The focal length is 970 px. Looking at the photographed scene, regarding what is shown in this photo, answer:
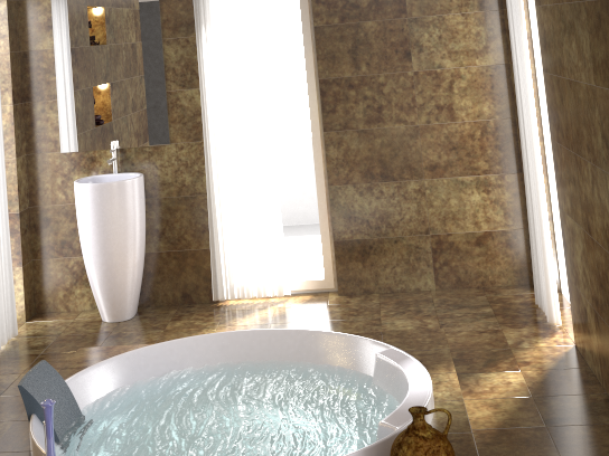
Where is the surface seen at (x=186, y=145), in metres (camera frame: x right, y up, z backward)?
(-0.80, 0.54, -6.71)

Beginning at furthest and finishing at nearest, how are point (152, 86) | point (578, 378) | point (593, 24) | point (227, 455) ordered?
point (152, 86) > point (578, 378) > point (227, 455) > point (593, 24)

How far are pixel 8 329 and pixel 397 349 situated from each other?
8.62 feet

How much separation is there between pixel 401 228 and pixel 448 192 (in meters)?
0.39

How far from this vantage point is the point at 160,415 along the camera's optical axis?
15.8 ft

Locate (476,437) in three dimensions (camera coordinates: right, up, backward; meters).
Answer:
(0.71, -0.83, -4.56)

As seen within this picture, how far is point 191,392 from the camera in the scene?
16.6ft

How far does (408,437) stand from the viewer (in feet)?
12.4

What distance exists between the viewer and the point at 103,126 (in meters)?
6.71

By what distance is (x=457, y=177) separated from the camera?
664 centimetres

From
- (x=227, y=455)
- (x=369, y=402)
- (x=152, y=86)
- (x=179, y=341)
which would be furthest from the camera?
(x=152, y=86)

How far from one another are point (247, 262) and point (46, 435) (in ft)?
10.3

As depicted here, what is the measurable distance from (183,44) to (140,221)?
3.95 feet

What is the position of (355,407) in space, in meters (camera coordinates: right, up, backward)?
(0.22, -0.76, -4.76)

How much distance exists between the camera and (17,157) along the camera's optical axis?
6613 mm

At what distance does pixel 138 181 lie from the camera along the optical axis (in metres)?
6.47

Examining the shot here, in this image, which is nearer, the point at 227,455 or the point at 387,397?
the point at 227,455

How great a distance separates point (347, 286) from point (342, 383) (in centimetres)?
181

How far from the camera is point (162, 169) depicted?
675 cm

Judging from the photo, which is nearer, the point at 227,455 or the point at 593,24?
the point at 593,24

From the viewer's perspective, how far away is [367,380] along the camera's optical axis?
5.07 metres

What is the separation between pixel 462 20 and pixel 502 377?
7.77 feet

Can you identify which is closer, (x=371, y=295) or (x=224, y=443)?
(x=224, y=443)
